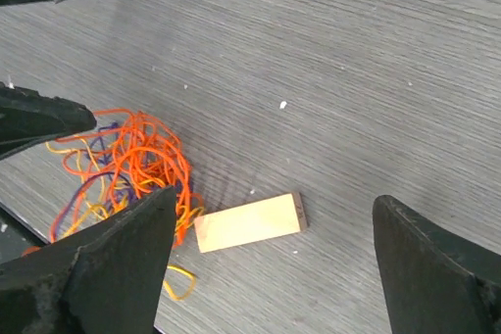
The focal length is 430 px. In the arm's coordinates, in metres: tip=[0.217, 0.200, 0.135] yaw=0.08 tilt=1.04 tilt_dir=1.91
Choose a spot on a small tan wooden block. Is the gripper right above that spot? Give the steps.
Small tan wooden block: pixel (265, 219)
Going straight down, the gripper lands at: (357, 199)
Gap right in the image ≈ -0.055 m
Gap up in the image ≈ -0.013 m
Image right, in the arm's axes = (cos(yaw), sin(yaw)) = (cos(0.08), sin(0.08)) = (0.997, 0.080)
Image up, in the arm's axes = (-sin(yaw), cos(yaw)) = (-0.080, 0.997)
Move = gap right * image right + gap up * image up = -0.055 * (0.997, 0.080) + (-0.013) * (-0.080, 0.997) = (-0.054, -0.017) m
Target = tip + move = (0.217, 0.200) + (-0.054, -0.017) = (0.163, 0.183) m
Distance to move = sqrt((-0.054)^2 + (-0.017)^2) = 0.057 m
Lined up (within 0.02 m)? 0.057 >= 0.02, so no
